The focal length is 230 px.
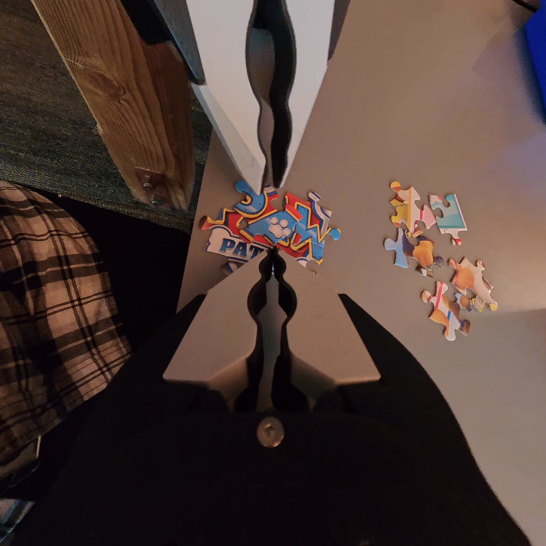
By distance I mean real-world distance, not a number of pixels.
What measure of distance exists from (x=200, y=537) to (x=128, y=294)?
252 millimetres

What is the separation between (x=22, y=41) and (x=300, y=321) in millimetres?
1548

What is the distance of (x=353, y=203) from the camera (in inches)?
7.37

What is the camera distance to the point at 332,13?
99mm

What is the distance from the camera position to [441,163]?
22.6 cm

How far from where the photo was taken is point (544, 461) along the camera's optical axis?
18.0 cm

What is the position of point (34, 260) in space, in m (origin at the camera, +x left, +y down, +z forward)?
(0.214, -0.011, 0.206)

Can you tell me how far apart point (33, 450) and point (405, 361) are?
25.8cm

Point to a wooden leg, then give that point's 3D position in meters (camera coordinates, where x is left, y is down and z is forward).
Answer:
(127, 103), at (0.299, -0.347, 0.470)

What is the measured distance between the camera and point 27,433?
153mm

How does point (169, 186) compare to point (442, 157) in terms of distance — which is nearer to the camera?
point (442, 157)

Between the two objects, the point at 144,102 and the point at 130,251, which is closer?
the point at 130,251

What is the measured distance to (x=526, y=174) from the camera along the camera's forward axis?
0.260m

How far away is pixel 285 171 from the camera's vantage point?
0.140 meters

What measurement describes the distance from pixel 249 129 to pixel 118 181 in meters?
0.960

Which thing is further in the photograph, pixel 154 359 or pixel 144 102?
pixel 144 102

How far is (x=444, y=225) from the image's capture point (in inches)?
8.18

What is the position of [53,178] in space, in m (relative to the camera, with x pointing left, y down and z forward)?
(0.758, -0.327, 0.791)
